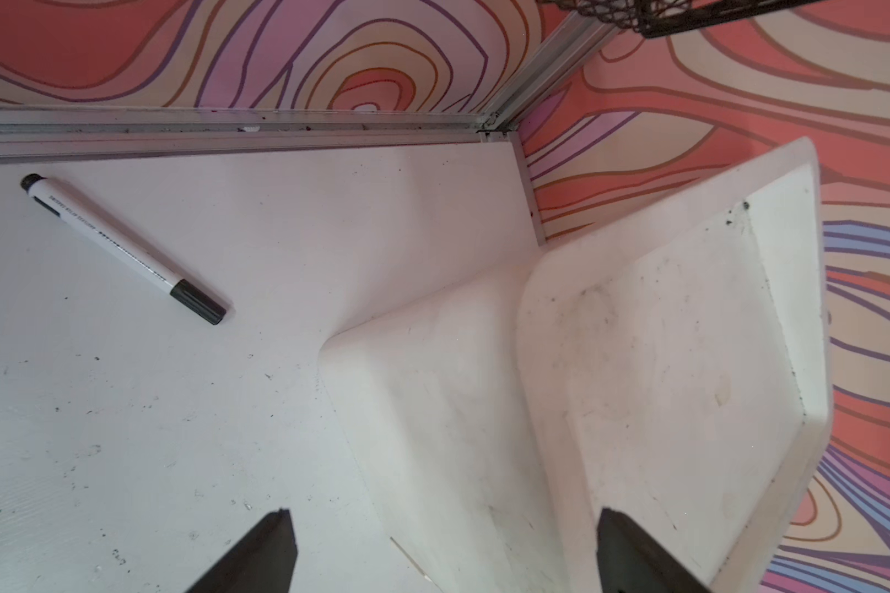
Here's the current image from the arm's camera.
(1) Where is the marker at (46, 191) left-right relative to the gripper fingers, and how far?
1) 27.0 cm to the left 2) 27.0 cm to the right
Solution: 1)
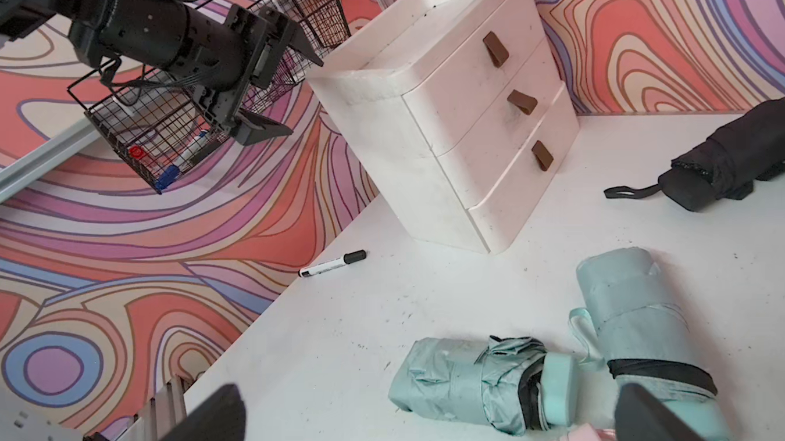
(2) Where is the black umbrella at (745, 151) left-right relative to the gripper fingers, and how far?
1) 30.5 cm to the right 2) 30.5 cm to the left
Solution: 1)
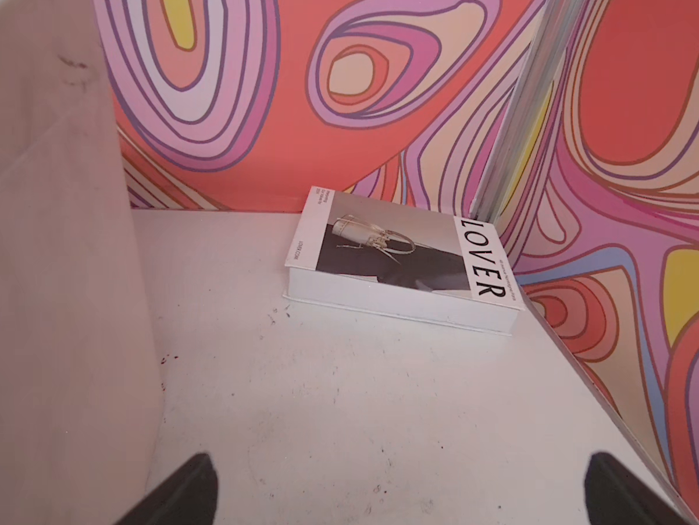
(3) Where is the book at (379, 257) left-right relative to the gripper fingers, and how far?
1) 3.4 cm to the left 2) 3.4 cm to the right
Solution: 1)
